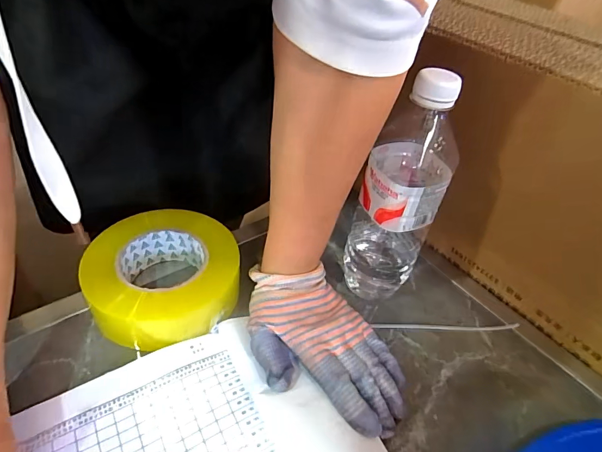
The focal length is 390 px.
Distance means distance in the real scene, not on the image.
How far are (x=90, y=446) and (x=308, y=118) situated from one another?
0.275 m

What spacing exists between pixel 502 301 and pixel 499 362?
0.081 meters

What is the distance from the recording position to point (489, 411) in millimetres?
338

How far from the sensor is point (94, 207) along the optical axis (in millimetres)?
523

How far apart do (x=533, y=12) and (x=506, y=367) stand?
110.5cm

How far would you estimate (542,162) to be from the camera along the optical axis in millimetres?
327

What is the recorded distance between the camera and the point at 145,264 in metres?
0.405

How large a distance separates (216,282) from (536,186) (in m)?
0.297

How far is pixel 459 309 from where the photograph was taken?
415 mm

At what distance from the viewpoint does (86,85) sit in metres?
0.463

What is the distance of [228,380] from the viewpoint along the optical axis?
1.047ft

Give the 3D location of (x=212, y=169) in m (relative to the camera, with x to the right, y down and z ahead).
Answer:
(-0.140, -0.089, 0.614)

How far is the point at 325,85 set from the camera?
237mm

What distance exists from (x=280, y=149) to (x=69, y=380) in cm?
25.2

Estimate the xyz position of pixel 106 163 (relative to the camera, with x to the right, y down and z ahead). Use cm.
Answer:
(-25.7, -8.3, 51.4)

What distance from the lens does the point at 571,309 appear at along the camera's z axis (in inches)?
14.21

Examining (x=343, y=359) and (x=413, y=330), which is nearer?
(x=343, y=359)

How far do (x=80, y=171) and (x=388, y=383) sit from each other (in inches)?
17.40

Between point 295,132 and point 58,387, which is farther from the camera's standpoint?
point 58,387

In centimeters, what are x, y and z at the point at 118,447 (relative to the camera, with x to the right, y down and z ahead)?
(-13.0, 15.8, 27.6)

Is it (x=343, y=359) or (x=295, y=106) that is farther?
(x=343, y=359)

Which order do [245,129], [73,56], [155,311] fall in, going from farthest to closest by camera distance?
[245,129], [73,56], [155,311]

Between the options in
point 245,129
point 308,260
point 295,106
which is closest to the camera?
point 295,106
